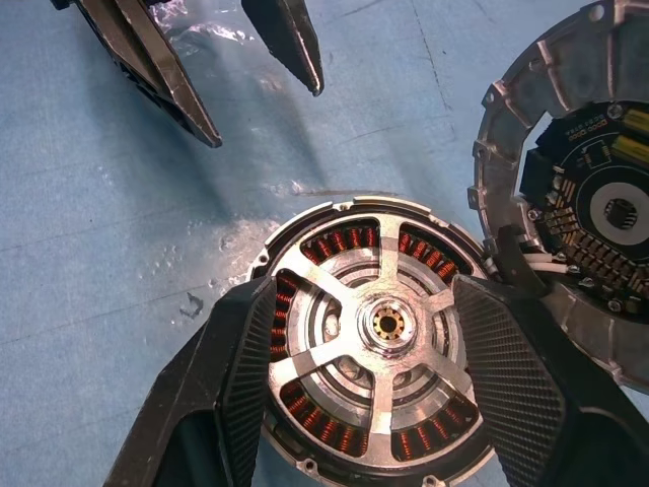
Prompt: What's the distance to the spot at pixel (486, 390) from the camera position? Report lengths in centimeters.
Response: The spot at pixel (486, 390) is at a depth of 8.8 cm.

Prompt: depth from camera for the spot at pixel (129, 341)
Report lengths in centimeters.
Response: The spot at pixel (129, 341) lies at roughly 14.8 cm from the camera.

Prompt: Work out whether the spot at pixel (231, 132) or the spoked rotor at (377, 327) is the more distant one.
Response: Of the spot at pixel (231, 132) and the spoked rotor at (377, 327), the one sitting further away is the spot at pixel (231, 132).

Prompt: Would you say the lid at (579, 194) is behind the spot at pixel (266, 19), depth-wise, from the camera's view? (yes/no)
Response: no

